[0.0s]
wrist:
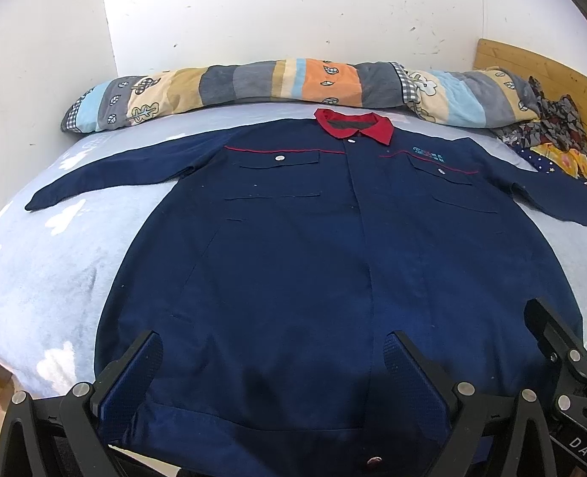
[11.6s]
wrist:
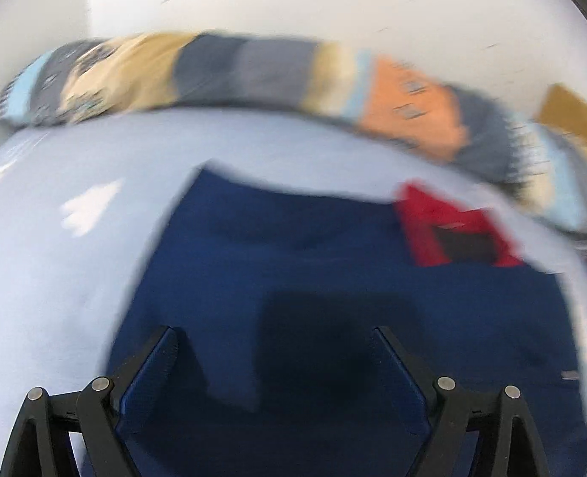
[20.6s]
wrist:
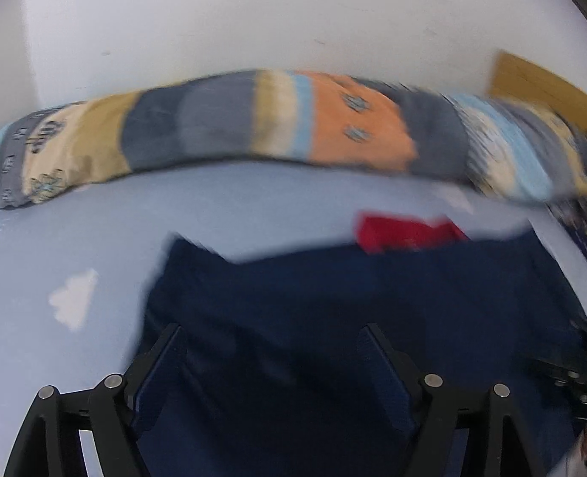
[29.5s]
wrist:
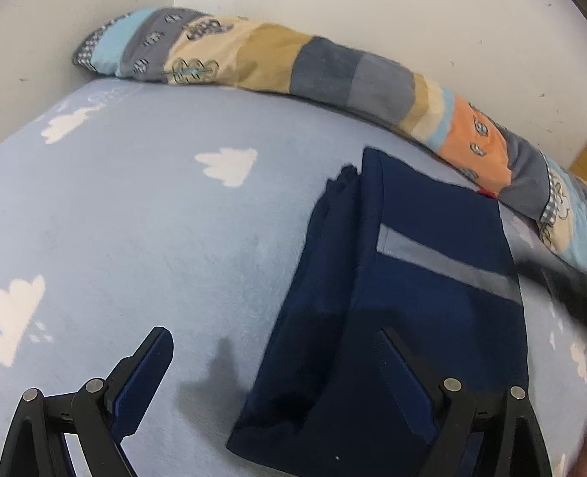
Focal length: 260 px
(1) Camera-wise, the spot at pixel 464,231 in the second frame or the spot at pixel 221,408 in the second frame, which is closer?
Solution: In the depth comparison of the spot at pixel 464,231 in the second frame and the spot at pixel 221,408 in the second frame, the closer one is the spot at pixel 221,408 in the second frame.
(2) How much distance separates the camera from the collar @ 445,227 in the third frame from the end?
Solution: By my estimate, the collar @ 445,227 in the third frame from the end is 9.3 inches from the camera.
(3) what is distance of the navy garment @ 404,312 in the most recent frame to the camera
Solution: The distance between the lens and the navy garment @ 404,312 in the most recent frame is 6.8 inches.
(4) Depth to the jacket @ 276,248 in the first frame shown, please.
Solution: The jacket @ 276,248 in the first frame shown is at a depth of 10.3 inches.
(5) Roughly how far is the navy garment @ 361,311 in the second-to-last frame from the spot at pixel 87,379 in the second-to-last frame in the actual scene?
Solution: The direct distance between the navy garment @ 361,311 in the second-to-last frame and the spot at pixel 87,379 in the second-to-last frame works out to 10.3 inches.
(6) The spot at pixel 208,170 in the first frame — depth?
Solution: In camera coordinates, the spot at pixel 208,170 in the first frame has a depth of 14.9 inches.
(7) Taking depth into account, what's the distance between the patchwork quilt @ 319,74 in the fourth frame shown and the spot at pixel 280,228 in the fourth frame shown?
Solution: Straight-line distance, the patchwork quilt @ 319,74 in the fourth frame shown to the spot at pixel 280,228 in the fourth frame shown: 13.3 inches.
